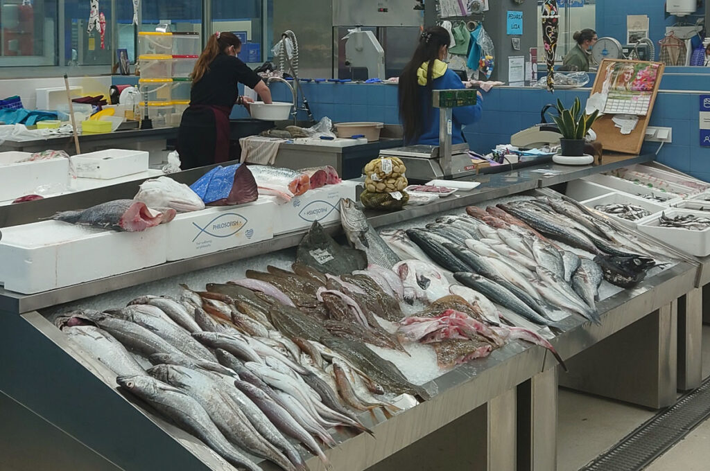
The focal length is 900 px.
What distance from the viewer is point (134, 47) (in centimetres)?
986

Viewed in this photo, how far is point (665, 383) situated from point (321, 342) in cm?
227

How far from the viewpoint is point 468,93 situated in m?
4.66

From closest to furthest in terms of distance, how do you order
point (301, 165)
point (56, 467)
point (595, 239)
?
1. point (56, 467)
2. point (595, 239)
3. point (301, 165)

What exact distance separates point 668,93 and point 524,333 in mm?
3208

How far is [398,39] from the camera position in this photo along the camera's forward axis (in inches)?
416

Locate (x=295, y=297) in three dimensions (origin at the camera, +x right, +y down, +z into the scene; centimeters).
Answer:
(-20, 20, 294)

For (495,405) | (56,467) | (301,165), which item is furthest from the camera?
(301,165)

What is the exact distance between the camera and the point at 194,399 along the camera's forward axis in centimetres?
214

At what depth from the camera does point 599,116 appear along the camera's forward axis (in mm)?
5863

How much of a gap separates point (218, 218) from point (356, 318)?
55 cm

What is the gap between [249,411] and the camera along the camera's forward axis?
2162 millimetres

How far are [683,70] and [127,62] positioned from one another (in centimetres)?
562

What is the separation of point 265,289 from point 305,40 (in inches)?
257

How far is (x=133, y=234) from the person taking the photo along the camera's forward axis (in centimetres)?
262

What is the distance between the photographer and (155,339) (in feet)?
7.82

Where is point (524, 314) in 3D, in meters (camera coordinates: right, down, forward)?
(0.61, 0.28, 3.26)

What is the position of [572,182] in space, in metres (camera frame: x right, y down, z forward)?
(1.25, -0.31, 5.18)

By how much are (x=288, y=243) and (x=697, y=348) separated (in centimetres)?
240

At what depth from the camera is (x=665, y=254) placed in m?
4.32

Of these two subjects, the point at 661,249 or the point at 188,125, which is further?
the point at 188,125

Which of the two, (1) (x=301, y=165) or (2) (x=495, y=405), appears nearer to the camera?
(2) (x=495, y=405)

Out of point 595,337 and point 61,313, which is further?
point 595,337
